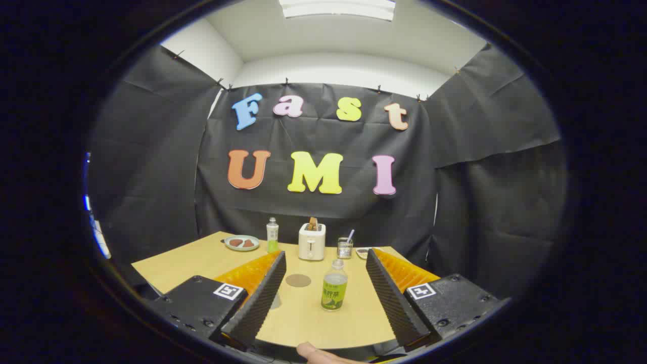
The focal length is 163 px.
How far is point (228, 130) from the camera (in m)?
1.034
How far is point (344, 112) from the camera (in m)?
1.093
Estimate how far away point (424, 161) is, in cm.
101.9
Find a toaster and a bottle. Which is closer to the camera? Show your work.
Toaster: pixel (312, 241), depth ≈ 68.6 cm
Bottle: pixel (334, 285), depth ≈ 30.3 cm
Comparison: 30.3 < 68.6
Answer: bottle
